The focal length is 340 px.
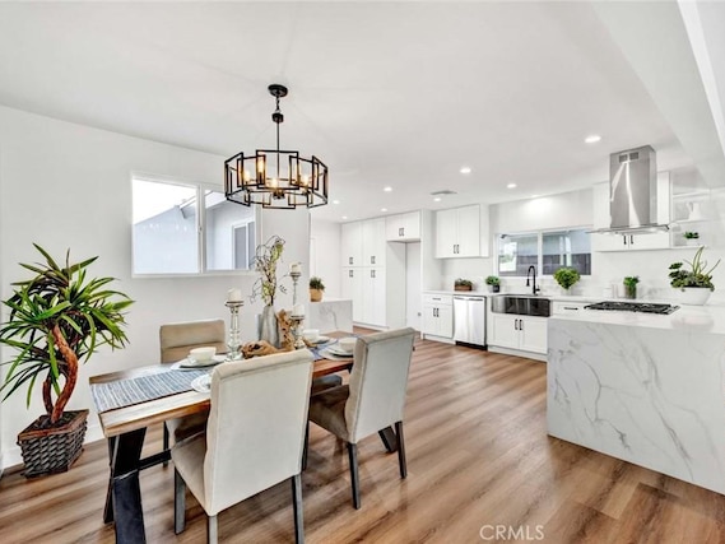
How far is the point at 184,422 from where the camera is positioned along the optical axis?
199cm

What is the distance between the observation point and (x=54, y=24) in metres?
1.59

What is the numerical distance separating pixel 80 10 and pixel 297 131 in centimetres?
152

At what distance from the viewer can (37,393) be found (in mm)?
2513

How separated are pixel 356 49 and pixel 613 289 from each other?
4.52m

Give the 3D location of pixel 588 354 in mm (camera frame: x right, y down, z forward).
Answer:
(1674, 616, 2584)

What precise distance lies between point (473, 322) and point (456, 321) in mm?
314

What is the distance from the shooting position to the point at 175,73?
1976mm

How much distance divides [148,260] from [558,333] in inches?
138

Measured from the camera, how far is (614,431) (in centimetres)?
245

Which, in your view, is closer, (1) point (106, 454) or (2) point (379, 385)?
(2) point (379, 385)

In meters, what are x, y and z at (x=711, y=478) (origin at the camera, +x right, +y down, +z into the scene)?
(2.08, 1.23, 2.08)

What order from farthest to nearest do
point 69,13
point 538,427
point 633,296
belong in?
point 633,296, point 538,427, point 69,13

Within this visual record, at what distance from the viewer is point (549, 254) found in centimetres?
543

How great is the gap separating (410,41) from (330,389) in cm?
222

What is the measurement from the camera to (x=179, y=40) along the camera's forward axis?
5.53 feet

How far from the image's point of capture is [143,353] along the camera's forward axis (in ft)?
9.61

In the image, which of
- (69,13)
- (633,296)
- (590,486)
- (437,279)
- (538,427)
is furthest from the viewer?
(437,279)

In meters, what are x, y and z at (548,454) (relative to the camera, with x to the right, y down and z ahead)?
(1.33, 1.31, 2.49)

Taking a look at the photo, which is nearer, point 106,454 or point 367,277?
point 106,454

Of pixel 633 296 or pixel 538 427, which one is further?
pixel 633 296

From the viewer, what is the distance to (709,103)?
194 centimetres

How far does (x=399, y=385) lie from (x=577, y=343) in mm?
1502
